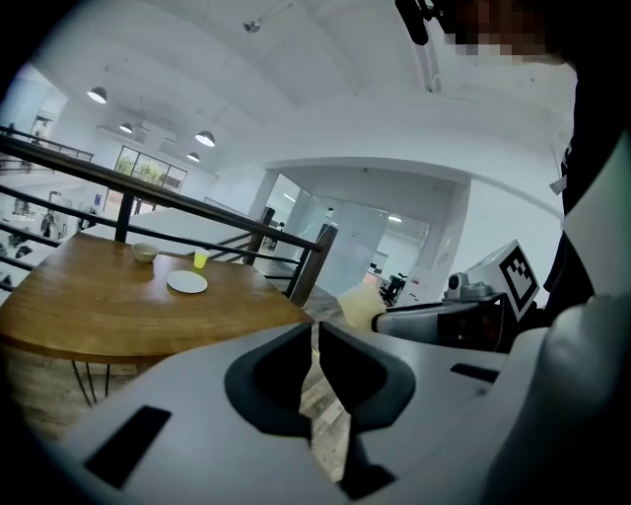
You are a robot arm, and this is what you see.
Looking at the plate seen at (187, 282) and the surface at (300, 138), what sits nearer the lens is the plate seen at (187, 282).
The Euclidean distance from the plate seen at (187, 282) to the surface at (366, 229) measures 3.70 metres.
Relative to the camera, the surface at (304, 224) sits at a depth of 4.68 metres.
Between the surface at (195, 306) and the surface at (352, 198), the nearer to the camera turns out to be the surface at (195, 306).
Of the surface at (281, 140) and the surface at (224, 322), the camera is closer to the surface at (224, 322).
